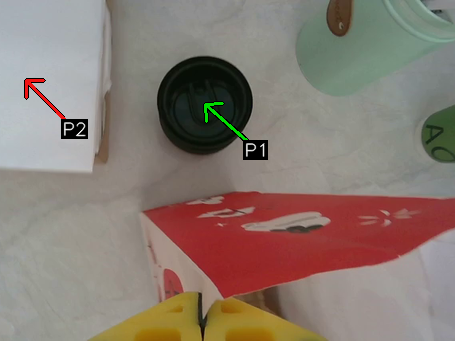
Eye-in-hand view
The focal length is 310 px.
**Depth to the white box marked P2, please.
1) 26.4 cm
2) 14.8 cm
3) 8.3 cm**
1)

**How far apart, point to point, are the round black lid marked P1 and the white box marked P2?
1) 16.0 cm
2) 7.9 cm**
1)

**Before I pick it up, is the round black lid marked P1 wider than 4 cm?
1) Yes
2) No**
1)

